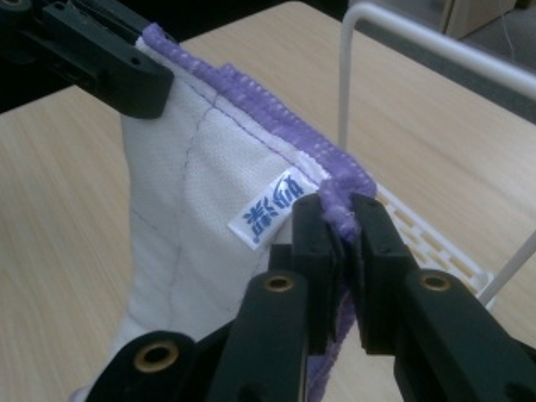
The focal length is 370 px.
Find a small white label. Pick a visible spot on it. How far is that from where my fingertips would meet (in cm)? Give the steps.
Where the fingertips would meet: at (328, 220), depth ≈ 11.2 cm
Small white label: at (262, 217), depth ≈ 10.4 cm
Forward = object depth − fingertip depth = 10.4 − 11.2 = -0.8 cm
Right of the fingertips ≈ -1.9 cm
Down from the fingertips ≈ -0.1 cm
Straight-line distance = √(forward² + right² + down²) = √((-0.8)² + (-1.9)² + (-0.1)²) = 2.1 cm
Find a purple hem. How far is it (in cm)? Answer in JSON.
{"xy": [348, 180], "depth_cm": 10.3}
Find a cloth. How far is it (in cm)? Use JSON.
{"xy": [229, 158], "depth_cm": 11.3}
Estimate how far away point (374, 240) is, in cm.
8.0
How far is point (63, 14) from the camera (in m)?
0.112
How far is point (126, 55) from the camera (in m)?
0.117
